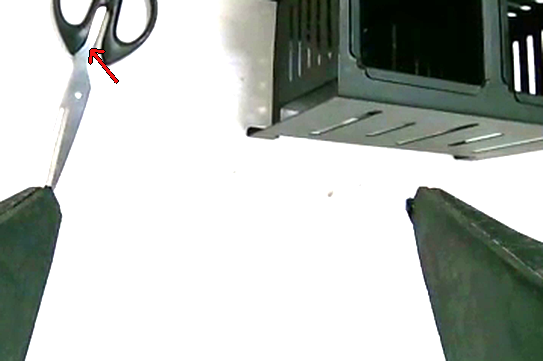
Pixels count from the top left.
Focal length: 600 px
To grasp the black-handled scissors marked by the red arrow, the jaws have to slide left.
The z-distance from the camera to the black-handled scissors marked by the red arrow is 14.4 inches.
